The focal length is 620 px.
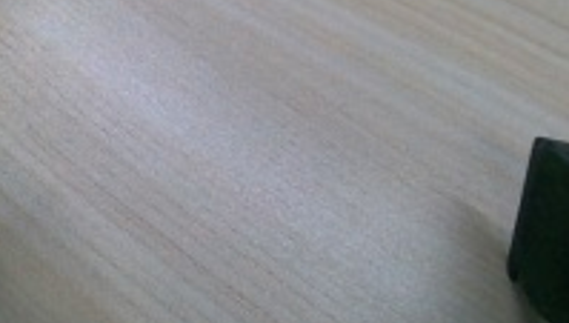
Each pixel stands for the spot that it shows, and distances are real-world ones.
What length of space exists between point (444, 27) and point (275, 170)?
1.83 inches

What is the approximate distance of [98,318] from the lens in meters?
0.095

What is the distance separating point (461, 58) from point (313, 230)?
1.82 inches

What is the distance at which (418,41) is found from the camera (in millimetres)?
125

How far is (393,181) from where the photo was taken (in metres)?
0.113

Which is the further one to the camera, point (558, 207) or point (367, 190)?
point (367, 190)

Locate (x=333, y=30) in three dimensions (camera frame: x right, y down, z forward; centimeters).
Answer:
(0.9, -2.6, 12.4)

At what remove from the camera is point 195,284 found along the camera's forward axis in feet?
0.328

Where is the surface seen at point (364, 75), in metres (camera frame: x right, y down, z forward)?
(0.015, -0.016, 0.120)

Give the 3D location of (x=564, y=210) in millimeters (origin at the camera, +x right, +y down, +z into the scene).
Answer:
(34, 6, 85)

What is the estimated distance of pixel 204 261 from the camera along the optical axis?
10.2cm

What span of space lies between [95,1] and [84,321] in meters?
0.062

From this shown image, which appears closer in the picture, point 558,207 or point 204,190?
point 558,207

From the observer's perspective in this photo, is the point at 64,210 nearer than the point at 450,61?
Yes

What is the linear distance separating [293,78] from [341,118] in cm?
1.2

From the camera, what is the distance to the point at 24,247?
0.320 ft

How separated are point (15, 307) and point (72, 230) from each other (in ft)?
0.049

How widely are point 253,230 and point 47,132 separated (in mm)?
40

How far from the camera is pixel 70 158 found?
0.343 feet

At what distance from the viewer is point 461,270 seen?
0.356ft

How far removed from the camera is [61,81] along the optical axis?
11.0 centimetres
